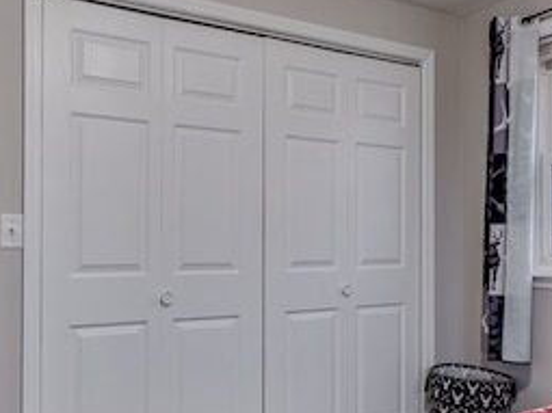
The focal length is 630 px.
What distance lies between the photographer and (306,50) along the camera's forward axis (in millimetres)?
2894

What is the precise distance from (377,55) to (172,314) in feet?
5.23

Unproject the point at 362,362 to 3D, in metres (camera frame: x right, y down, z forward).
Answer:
(0.42, 0.76, 3.00)

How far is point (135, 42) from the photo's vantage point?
251 centimetres

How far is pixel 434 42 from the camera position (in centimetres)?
325

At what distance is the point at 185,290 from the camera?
257 centimetres

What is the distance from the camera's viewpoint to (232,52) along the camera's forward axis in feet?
8.88

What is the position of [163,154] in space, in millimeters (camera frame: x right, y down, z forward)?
(-442, -204, 2538)

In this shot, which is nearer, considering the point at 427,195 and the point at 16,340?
the point at 16,340

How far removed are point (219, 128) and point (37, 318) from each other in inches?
40.4

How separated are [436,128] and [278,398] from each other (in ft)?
5.14

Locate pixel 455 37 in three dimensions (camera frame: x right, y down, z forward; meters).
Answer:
(0.96, -0.90, 3.33)

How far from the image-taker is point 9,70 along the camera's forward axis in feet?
7.43

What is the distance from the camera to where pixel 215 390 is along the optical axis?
2625 millimetres

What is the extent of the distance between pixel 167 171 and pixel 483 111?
165 cm

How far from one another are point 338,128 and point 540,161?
949 millimetres

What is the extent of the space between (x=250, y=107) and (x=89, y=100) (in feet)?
2.21

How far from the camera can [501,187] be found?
2923 mm

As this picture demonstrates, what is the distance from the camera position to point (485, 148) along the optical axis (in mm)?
3110

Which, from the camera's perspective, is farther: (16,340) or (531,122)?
(531,122)
